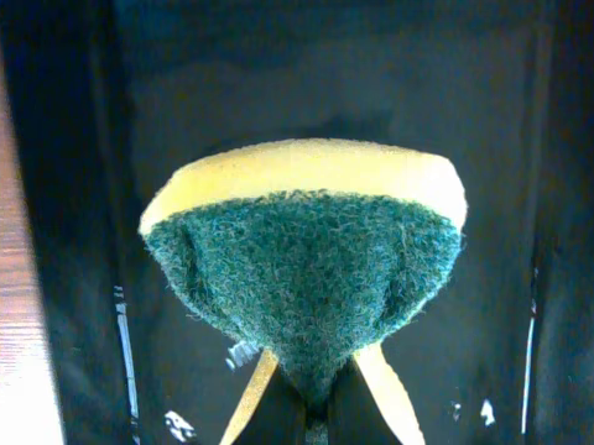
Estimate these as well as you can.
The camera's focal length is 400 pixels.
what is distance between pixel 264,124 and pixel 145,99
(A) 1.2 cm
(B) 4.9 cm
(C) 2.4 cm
(B) 4.9 cm
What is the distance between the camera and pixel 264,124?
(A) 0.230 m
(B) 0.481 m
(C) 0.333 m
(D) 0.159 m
(D) 0.159 m
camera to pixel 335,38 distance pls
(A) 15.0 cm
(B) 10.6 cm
(A) 15.0 cm
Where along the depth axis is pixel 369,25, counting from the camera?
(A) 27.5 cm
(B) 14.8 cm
(B) 14.8 cm
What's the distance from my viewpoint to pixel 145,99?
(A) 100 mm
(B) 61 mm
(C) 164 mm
(C) 164 mm
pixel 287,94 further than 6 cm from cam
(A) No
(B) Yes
(B) Yes
